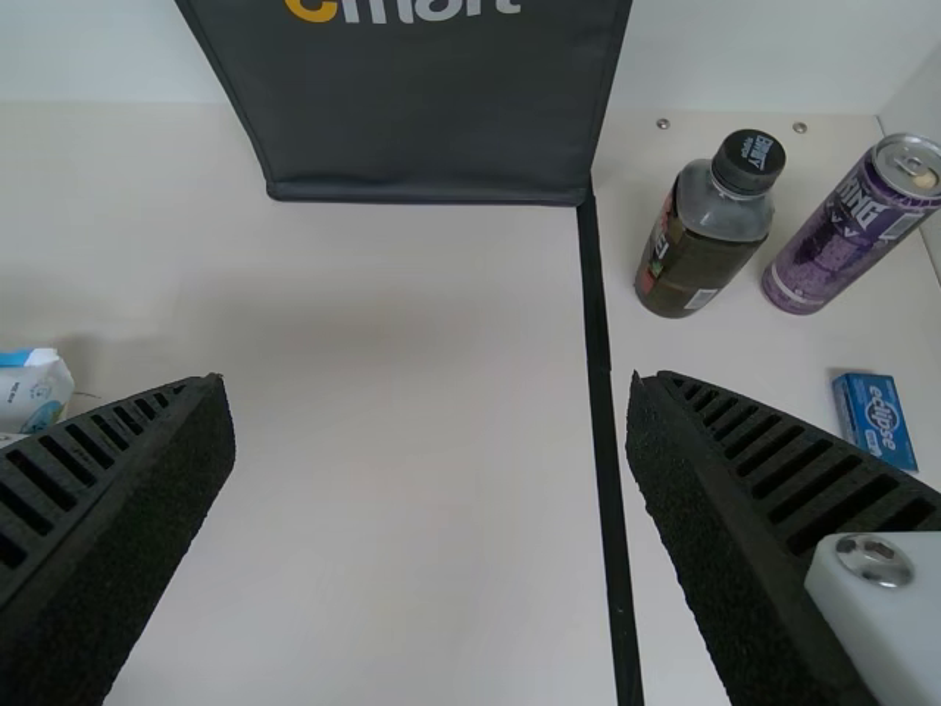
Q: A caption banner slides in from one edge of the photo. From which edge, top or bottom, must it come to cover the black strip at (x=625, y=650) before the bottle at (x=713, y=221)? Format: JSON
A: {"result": "bottom"}
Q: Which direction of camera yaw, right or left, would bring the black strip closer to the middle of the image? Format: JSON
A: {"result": "right"}
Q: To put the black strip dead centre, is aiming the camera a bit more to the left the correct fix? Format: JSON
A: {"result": "no"}
